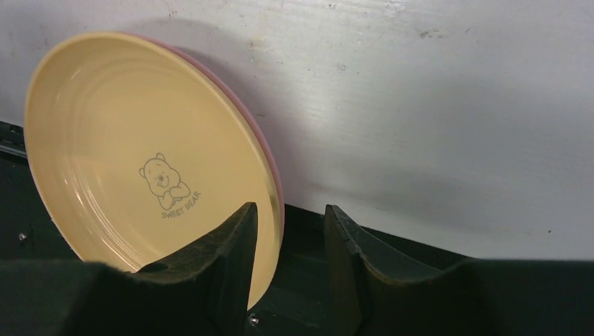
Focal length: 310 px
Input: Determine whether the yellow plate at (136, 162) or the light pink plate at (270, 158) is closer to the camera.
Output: light pink plate
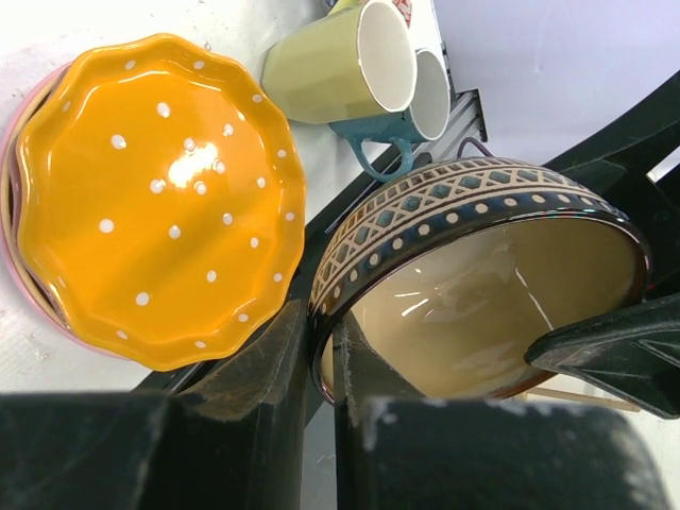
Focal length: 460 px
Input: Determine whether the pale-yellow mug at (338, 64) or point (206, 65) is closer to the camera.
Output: point (206, 65)
